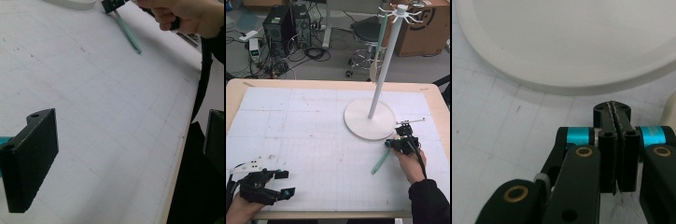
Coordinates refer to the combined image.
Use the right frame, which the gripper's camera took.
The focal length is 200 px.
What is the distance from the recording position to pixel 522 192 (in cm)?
5.7

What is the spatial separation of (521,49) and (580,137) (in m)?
0.073

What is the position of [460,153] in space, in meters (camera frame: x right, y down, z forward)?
(-0.063, 0.026, 0.134)

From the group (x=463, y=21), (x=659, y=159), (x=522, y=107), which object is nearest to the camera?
(x=659, y=159)

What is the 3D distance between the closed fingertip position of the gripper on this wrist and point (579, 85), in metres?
0.025

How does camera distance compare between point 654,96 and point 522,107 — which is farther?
point 522,107

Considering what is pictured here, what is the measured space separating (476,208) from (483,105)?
6.2 centimetres

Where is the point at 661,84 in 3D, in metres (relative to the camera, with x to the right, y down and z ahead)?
(0.054, -0.015, 0.106)

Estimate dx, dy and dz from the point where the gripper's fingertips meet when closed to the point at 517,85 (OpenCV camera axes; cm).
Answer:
(-5.2, -2.3, 2.4)

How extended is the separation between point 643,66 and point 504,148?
91 mm

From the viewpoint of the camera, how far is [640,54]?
0.100 metres

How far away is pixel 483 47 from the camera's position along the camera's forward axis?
0.136m

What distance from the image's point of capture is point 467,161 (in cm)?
13.0

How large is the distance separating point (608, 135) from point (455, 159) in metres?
0.104

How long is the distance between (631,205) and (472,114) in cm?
11.0

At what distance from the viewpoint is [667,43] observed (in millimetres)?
98

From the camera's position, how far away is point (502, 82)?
0.139 metres

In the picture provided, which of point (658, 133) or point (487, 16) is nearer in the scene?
point (658, 133)

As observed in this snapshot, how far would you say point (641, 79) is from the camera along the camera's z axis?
10.6 cm

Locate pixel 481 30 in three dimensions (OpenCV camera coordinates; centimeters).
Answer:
(-5.4, -5.4, 14.2)

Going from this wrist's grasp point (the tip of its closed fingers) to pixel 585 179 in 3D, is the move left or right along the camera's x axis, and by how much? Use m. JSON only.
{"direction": "left", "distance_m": 0.017}

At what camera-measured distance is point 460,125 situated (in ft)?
0.458

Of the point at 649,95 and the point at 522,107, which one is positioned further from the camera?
the point at 522,107

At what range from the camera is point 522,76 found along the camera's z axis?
121 mm

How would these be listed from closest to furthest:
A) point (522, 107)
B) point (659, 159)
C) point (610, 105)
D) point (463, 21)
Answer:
point (659, 159) → point (610, 105) → point (522, 107) → point (463, 21)

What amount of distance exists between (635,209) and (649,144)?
41mm

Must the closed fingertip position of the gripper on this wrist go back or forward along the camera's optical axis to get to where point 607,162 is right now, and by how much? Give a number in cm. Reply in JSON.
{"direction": "back", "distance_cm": 3.7}
